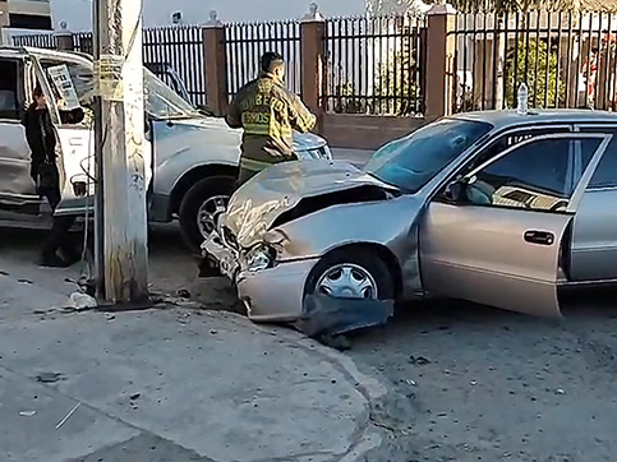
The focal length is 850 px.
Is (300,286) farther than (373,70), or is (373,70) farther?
(373,70)

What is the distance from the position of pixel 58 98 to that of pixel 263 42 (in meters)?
10.2

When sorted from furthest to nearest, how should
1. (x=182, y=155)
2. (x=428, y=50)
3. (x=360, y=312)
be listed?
(x=428, y=50), (x=182, y=155), (x=360, y=312)

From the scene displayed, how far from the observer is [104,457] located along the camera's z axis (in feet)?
13.1

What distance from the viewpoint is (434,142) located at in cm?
659

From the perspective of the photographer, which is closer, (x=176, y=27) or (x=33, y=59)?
(x=33, y=59)

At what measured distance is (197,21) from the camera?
23075 mm

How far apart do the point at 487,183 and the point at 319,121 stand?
11.4 metres

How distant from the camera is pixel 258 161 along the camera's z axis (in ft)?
24.4

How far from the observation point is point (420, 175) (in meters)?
6.26

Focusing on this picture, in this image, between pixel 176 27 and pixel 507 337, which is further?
pixel 176 27

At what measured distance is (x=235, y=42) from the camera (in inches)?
714

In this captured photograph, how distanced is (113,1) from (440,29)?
10013 millimetres

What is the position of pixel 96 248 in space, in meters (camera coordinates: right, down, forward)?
(-1.63, 0.13, 6.56)

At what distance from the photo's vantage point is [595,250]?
6063mm

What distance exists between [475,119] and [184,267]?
3.10 m

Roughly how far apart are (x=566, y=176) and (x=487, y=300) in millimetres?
1054

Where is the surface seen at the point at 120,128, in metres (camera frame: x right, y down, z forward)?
(-1.36, -0.75, 6.22)

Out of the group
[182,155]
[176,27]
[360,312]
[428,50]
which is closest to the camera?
[360,312]

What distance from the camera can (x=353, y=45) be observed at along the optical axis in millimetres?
16323

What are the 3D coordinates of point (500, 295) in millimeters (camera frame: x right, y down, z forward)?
(1336, 450, 5898)

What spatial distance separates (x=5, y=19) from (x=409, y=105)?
52.5 ft

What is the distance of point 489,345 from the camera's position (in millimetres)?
5836
